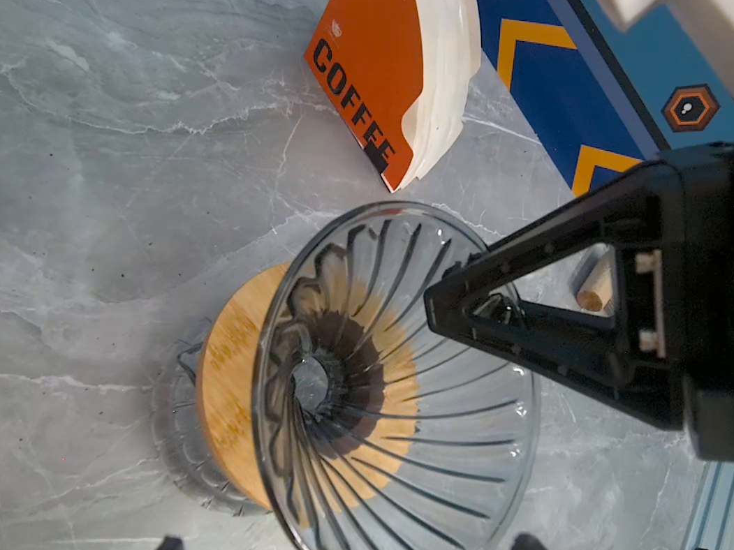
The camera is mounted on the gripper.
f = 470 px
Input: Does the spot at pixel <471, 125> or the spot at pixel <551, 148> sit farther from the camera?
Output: the spot at pixel <551, 148>
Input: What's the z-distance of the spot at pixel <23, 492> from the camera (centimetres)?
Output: approximately 21.6 centimetres
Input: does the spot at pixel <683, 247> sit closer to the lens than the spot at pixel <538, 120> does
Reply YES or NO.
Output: YES
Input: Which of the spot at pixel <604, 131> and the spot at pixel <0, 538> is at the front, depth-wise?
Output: the spot at pixel <0, 538>
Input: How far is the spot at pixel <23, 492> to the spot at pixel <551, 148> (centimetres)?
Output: approximately 59.7 centimetres
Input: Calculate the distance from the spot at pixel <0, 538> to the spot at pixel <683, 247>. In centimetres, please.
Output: approximately 29.0 centimetres
